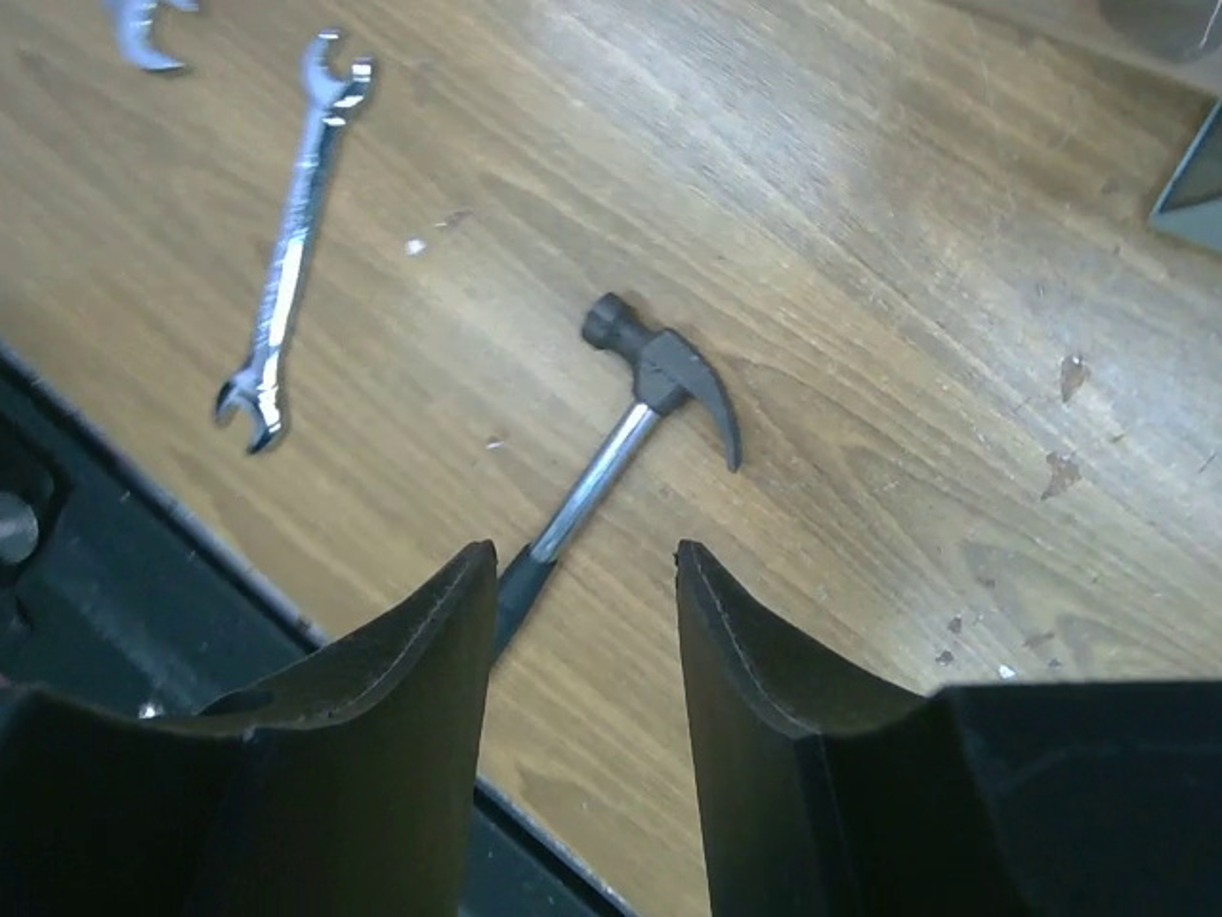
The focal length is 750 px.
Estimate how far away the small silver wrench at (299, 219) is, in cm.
26.5
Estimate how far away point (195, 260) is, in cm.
27.7
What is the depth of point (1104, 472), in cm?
21.1
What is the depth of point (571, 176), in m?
0.235
